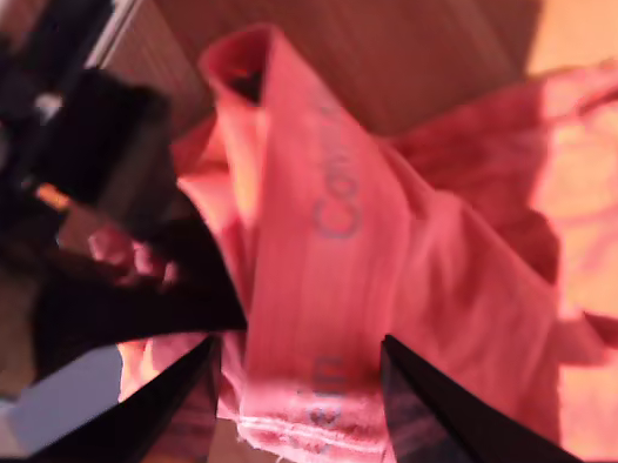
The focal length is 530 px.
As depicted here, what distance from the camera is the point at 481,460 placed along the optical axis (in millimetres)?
79

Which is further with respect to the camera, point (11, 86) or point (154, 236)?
point (154, 236)

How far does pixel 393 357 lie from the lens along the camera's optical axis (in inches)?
4.62

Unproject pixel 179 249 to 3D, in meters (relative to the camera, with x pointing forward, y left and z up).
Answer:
(0.140, 0.034, -0.005)

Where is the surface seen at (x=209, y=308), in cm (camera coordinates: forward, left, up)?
(15.2, 2.8, -2.2)

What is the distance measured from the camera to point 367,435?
134mm

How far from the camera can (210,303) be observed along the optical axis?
5.99 inches

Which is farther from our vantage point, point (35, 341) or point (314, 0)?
point (314, 0)

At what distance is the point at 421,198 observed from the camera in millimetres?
149

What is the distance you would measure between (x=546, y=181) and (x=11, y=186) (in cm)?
15.0

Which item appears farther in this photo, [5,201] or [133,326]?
[133,326]

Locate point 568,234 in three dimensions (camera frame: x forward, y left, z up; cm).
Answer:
(17.1, -8.1, -0.1)

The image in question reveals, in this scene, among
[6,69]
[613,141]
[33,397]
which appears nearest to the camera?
[6,69]

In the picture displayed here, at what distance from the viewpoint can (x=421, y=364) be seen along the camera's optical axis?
0.371ft

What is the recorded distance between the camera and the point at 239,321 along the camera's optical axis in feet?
0.524

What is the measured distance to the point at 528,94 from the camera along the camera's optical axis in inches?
6.76

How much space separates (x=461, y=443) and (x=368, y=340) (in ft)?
0.161

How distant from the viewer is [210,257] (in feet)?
0.487

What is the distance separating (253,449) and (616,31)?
191 millimetres

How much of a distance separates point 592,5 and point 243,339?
14.8cm

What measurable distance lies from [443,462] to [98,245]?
149 millimetres

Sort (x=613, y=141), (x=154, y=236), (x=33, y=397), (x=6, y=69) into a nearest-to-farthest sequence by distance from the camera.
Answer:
(x=6, y=69) < (x=154, y=236) < (x=613, y=141) < (x=33, y=397)
